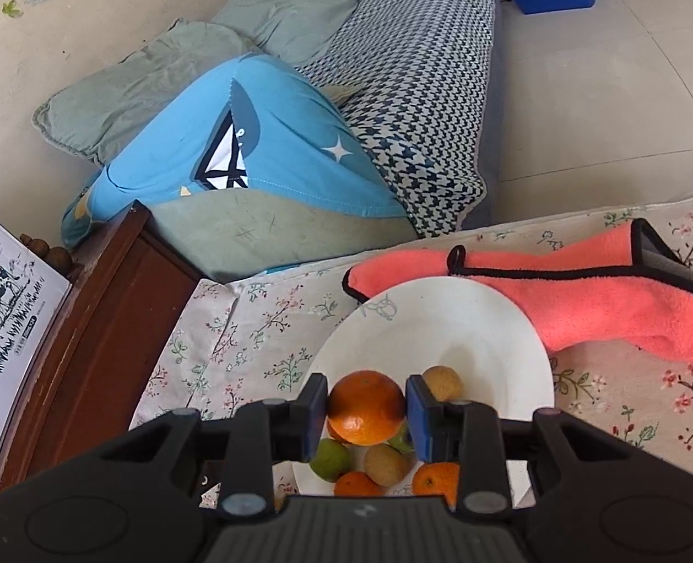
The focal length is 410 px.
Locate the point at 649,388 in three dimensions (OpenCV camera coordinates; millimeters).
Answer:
(182, 64, 192)

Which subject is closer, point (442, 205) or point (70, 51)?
point (442, 205)

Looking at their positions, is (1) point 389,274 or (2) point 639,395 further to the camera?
(1) point 389,274

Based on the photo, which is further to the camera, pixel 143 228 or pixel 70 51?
pixel 70 51

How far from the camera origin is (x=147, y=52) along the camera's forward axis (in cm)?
84.2

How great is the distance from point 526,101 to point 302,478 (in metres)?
1.07

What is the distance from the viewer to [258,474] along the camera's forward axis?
6.6 centimetres

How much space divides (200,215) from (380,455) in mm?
364

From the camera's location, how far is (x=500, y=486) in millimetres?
60

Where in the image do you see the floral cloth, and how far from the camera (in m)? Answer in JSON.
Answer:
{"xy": [645, 402], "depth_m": 0.189}

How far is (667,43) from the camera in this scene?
0.76 meters

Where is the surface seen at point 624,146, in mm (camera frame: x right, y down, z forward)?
(584, -291, 689)

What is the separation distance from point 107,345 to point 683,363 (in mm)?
574

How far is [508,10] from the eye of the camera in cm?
139.2

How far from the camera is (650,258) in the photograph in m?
0.20

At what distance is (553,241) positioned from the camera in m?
0.30

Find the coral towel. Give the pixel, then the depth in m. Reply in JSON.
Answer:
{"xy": [645, 302], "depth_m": 0.188}

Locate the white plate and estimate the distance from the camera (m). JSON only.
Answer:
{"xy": [440, 313], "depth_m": 0.295}

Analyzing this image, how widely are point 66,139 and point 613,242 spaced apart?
88.0 centimetres

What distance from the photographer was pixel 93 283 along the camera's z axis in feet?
1.42
